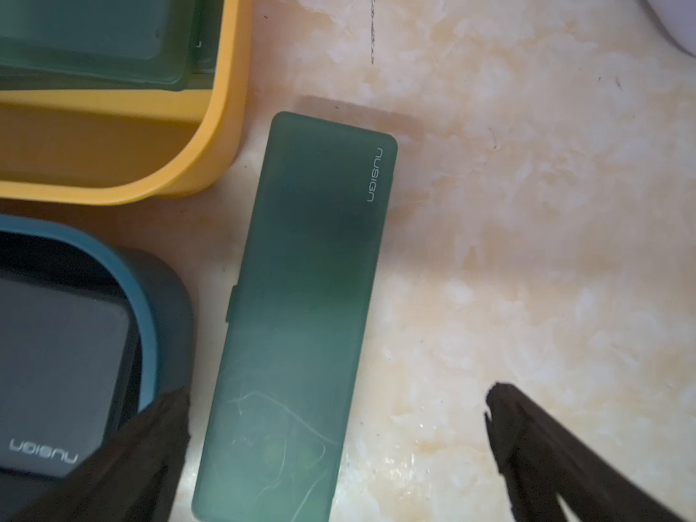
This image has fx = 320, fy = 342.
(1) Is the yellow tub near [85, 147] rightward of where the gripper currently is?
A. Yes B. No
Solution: B.
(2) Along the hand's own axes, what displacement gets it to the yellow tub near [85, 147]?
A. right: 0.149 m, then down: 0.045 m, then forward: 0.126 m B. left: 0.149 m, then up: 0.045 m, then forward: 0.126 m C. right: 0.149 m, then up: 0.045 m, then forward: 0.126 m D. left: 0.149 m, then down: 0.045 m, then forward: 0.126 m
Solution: B.
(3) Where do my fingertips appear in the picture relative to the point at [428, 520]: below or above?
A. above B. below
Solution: A.
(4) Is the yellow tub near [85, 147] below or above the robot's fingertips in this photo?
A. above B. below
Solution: A.
